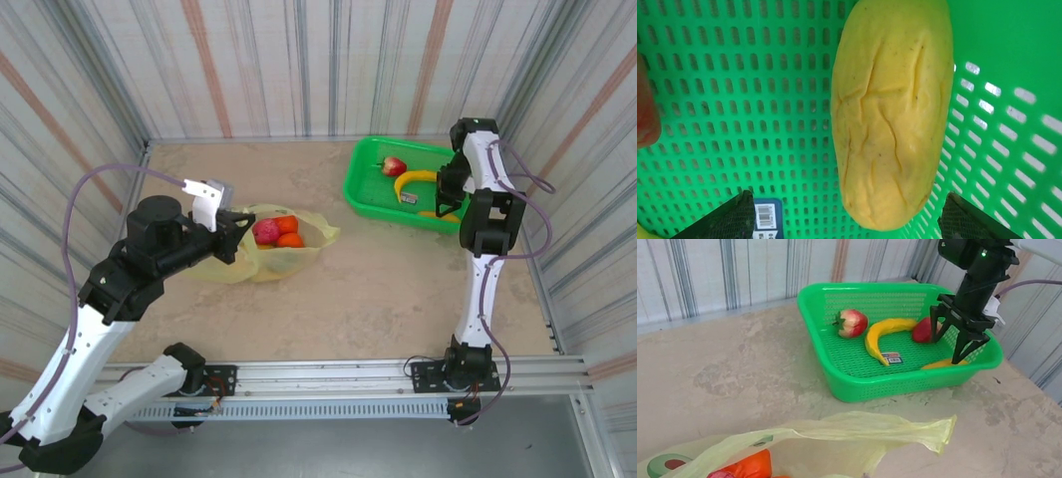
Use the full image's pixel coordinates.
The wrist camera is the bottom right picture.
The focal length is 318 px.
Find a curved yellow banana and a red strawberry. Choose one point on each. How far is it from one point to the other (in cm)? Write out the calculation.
Curved yellow banana: at (874, 336), depth ≈ 66.0 cm
Red strawberry: at (852, 322), depth ≈ 64.1 cm
Offset across the image ≈ 5.2 cm
Depth offset = 66.0 − 64.1 = 1.9 cm
Distance = √(offset across the image² + depth offset²) = √(5.2² + 1.9²) = 5.5 cm
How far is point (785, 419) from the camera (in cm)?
51.6
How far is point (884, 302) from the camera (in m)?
0.699
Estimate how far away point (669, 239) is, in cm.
52.0
